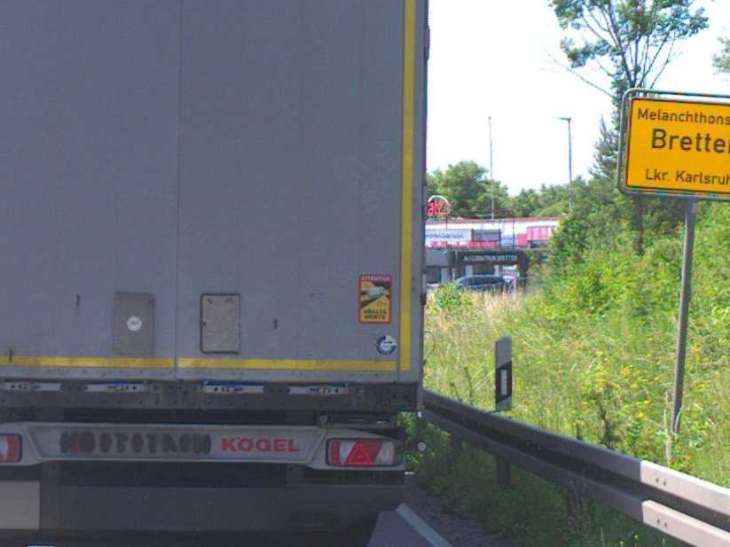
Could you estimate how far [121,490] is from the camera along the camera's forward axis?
1589cm

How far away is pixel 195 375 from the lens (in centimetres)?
1523

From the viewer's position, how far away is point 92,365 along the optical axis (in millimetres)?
15166

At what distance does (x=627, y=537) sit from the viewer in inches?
612

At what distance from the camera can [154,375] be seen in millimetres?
15225

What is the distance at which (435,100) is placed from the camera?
603 inches
